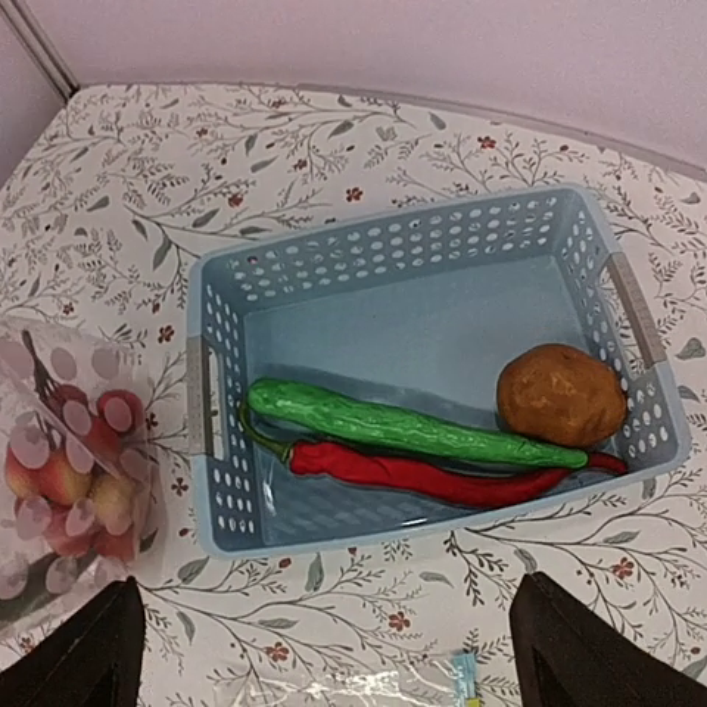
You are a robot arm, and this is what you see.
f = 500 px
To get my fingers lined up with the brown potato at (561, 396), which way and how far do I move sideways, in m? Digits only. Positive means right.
0.152
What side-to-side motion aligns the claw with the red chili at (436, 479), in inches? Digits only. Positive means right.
3.0
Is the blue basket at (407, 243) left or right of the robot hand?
right
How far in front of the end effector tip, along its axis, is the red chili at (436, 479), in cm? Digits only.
18.9
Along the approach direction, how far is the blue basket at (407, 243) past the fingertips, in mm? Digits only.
295
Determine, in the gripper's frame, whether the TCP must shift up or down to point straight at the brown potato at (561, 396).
down
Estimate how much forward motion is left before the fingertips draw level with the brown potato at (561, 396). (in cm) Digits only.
18.8
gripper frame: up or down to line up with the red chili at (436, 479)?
down
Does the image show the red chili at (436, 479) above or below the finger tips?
above
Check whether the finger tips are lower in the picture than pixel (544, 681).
no
